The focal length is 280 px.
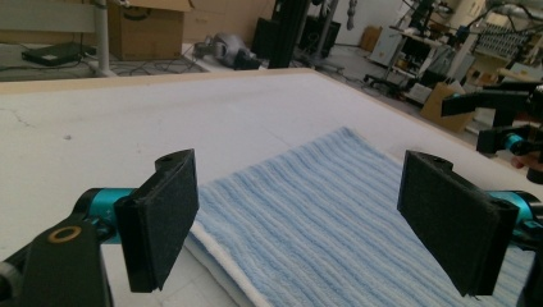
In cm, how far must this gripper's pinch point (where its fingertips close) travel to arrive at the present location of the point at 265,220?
11.3

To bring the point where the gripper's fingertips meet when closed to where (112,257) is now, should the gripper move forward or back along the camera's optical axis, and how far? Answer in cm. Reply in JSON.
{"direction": "forward", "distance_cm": 4.6}

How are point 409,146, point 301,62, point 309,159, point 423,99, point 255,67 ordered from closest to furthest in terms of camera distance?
point 309,159 < point 409,146 < point 255,67 < point 423,99 < point 301,62

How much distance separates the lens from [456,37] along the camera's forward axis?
11.150 feet

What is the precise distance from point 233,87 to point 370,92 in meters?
3.108

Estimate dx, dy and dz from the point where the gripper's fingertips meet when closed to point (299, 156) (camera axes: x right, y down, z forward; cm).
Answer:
(2.0, -0.4, 19.2)

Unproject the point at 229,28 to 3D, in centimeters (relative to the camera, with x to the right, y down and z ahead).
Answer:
(-45.2, -135.1, 299.7)

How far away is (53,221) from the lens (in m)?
0.169

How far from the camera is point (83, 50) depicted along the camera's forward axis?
6.336 feet

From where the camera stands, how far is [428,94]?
3135 mm

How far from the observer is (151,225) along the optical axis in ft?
0.219

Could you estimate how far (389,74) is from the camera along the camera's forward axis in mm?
3950

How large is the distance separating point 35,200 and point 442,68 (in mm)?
4100

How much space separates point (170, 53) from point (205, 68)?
325 millimetres

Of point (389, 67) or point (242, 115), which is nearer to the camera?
point (242, 115)

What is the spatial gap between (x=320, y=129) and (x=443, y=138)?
265 mm

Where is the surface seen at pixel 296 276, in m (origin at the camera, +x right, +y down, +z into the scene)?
(0.016, 0.080, 0.180)

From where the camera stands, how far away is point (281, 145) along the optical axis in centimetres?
32.2

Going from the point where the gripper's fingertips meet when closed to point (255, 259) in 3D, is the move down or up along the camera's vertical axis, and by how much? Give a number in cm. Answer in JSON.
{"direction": "down", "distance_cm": 6.3}

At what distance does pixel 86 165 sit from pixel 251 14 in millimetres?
3296

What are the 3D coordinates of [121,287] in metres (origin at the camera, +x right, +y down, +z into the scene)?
(-0.081, 0.072, 0.148)

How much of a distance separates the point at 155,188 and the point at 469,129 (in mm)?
3685

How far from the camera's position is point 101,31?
1617 millimetres

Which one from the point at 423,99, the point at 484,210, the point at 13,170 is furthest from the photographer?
the point at 423,99

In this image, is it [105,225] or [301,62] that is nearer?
[105,225]

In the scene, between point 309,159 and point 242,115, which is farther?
point 242,115

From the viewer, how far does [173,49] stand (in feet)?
7.735
